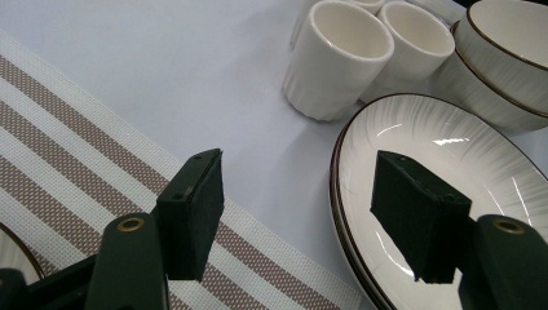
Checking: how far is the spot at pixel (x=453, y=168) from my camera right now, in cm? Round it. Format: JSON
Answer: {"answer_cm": 23}
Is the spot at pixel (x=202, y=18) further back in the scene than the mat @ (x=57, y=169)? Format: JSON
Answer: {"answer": true}
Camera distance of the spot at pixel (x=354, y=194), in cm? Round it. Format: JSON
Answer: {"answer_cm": 18}
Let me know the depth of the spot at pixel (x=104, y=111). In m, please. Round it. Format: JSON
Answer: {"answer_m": 0.19}
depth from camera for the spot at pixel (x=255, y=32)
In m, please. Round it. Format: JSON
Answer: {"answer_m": 0.27}
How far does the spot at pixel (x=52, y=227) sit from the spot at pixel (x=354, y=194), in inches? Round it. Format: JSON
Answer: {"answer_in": 7}
